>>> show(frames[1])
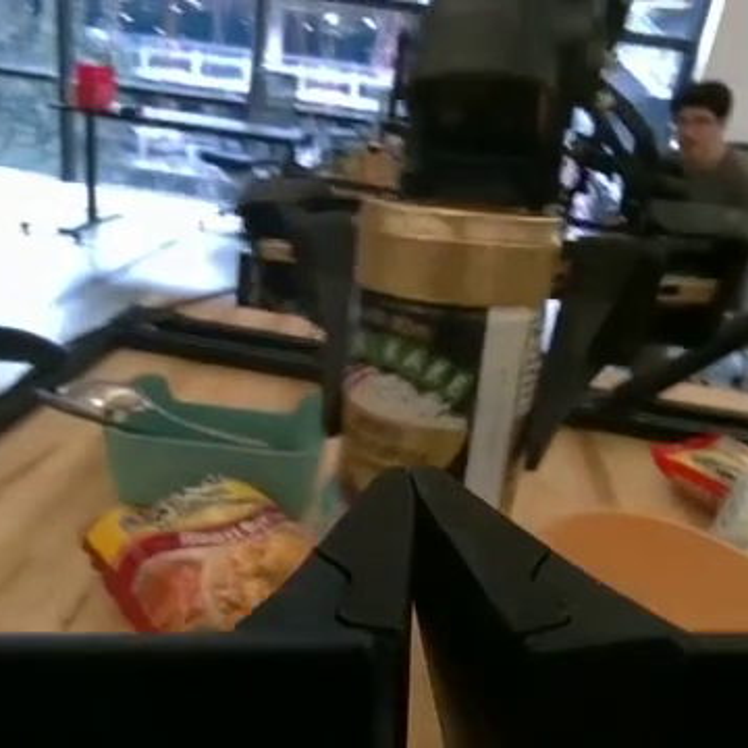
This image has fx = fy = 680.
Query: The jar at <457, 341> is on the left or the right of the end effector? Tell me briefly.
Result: For the jar at <457, 341>, it's right.
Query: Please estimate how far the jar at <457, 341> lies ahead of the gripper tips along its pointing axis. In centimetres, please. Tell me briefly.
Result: The jar at <457, 341>: 7.9 centimeters.
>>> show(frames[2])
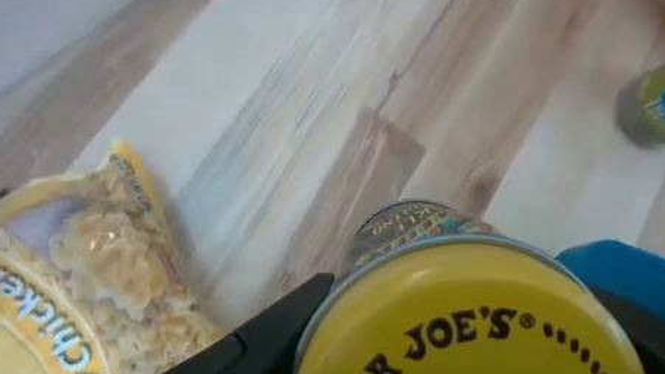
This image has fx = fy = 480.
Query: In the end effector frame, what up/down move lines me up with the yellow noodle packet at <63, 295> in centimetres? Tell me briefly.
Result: Roughly 2.7 centimeters down.
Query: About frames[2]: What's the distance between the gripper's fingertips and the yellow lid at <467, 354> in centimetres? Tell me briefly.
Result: That's about 5.0 centimeters.
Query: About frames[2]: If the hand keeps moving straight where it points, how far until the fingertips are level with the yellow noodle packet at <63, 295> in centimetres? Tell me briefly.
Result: About 4.6 centimeters, forward only.
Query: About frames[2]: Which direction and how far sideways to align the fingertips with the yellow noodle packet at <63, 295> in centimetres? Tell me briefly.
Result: I'd say 12.8 centimeters left.
